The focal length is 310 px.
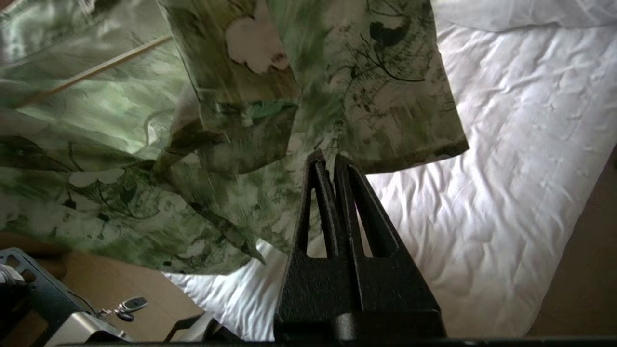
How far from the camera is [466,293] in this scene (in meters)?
0.657

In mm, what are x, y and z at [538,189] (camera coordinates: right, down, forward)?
(529, 34, 702)

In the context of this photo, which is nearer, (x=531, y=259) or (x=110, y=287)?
(x=531, y=259)

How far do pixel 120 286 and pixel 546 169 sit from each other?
5.491ft

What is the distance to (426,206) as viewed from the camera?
733mm

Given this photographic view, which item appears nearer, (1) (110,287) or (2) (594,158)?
(2) (594,158)

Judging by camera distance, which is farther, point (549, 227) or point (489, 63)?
point (489, 63)

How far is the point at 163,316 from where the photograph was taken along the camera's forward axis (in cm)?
133.1

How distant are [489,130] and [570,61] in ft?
0.973

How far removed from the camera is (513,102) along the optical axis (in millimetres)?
784

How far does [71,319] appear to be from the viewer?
496 mm

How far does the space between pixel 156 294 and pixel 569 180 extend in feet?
5.026

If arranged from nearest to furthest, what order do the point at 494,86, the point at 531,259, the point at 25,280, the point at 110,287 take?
the point at 25,280 < the point at 531,259 < the point at 494,86 < the point at 110,287

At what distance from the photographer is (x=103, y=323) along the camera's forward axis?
515 mm

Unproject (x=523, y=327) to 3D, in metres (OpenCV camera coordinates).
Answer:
(0.447, 0.317, 0.634)

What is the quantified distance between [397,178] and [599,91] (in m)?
0.546

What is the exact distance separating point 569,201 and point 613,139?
0.214m

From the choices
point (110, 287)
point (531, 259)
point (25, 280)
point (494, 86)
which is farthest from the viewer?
point (110, 287)

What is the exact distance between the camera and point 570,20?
800 millimetres

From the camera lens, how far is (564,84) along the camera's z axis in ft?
2.549

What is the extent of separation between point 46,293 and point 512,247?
35.97 inches

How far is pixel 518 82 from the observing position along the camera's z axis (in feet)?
2.629

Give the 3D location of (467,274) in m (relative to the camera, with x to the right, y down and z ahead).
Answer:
(0.347, 0.217, 0.669)
